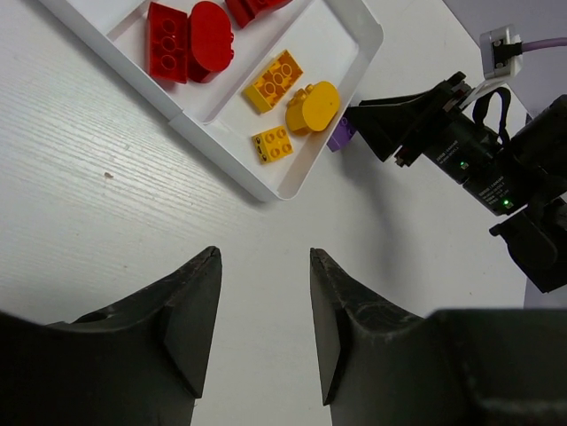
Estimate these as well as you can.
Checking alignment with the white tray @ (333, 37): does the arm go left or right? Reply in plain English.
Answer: I'm going with right.
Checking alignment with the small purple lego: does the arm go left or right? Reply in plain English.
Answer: I'm going with right.
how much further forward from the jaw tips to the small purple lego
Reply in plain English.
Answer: Around 26.7 cm forward.
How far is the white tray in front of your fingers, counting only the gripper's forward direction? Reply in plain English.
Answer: 37.1 cm or so.
